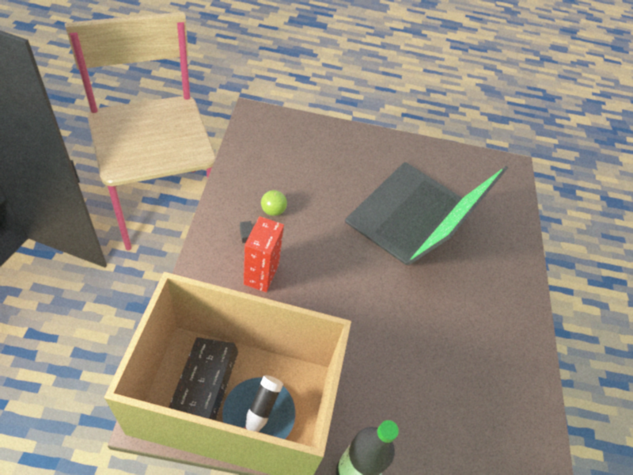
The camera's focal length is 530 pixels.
(1) Is it more than 200 centimeters from the camera to the bottle @ 263,403?
Solution: No
(2) whether the laptop @ 414,213 is farther from the viewer than the box @ 263,253
Solution: Yes
(3) how far between the laptop @ 414,213 and the box @ 263,253
(Unit: cm) Roughly is fine.
Solution: 52
(4) Give me the range from the camera to pixel 425,199. (Unit: cm) Roughly is fine.
Solution: 153
(5) Say how far pixel 283,419 is from the bottle @ 263,403. (Unit: cm) Roughly is fine.
Solution: 8
